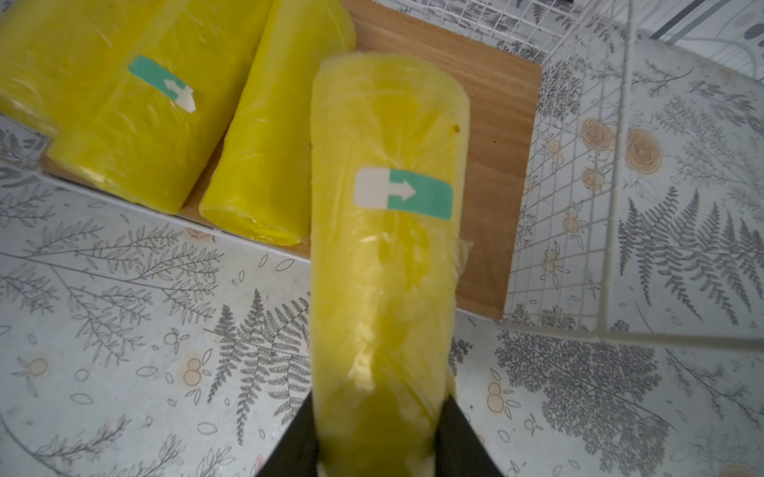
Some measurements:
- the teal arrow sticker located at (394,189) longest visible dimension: 2.7 centimeters
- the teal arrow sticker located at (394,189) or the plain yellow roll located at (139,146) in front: the teal arrow sticker
